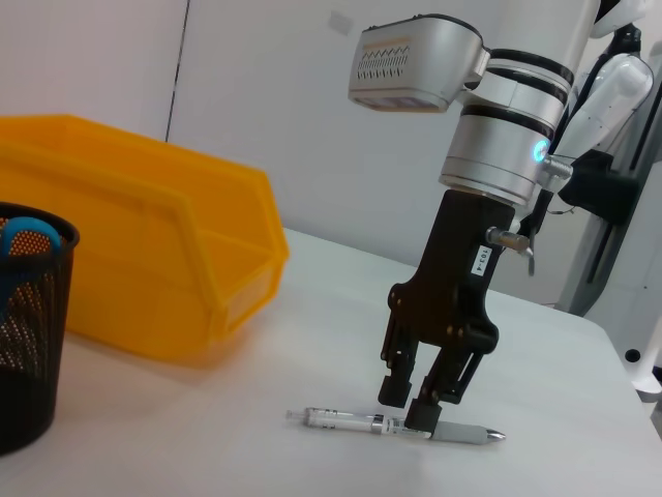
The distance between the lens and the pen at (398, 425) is 41.0 cm.
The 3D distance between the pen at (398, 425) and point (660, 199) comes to 168.5 cm.
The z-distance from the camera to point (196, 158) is 50.5 cm.
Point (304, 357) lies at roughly 47.8 cm from the camera.
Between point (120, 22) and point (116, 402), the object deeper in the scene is point (120, 22).
